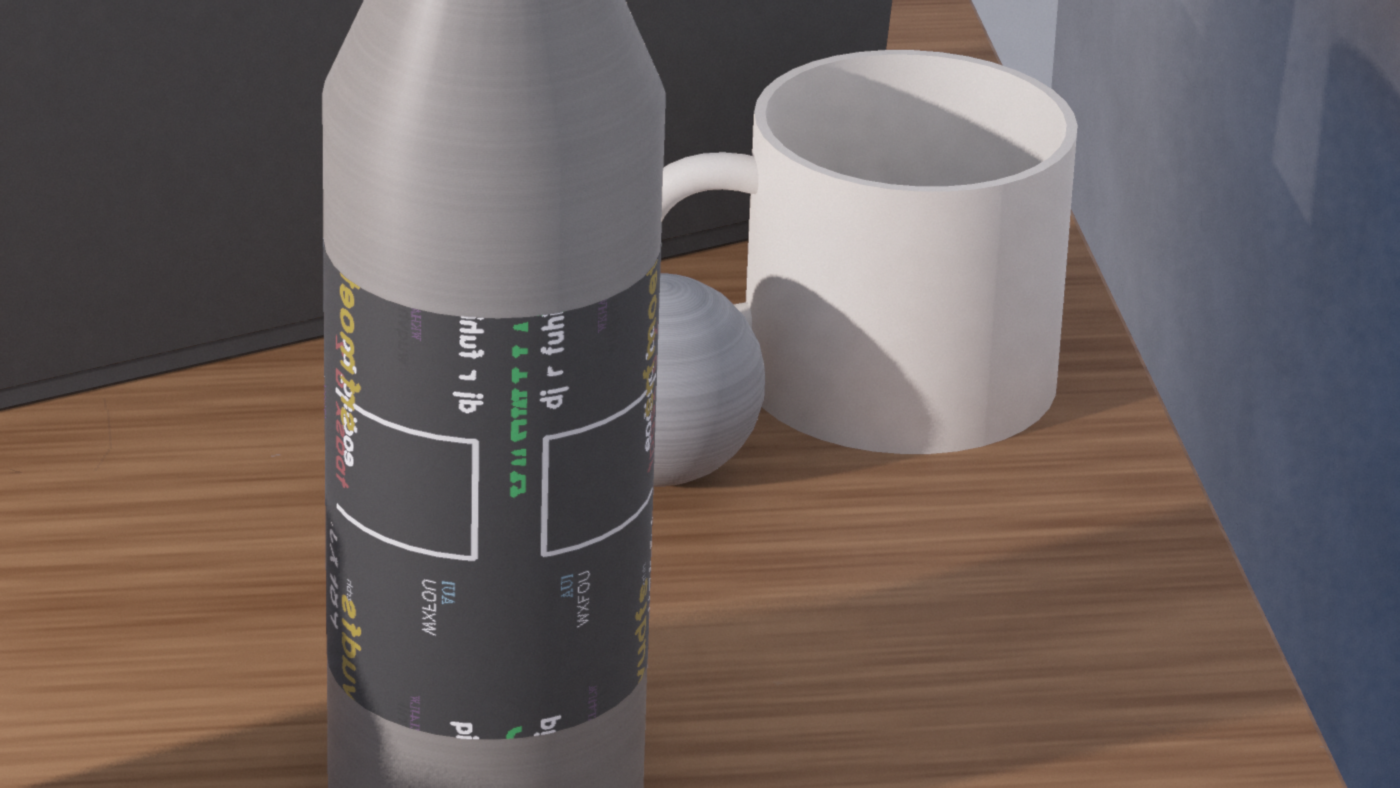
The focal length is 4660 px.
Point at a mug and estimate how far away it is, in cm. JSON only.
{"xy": [903, 266], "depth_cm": 124.3}
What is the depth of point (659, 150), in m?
1.029
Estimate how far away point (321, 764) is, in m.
1.130
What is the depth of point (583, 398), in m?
1.034
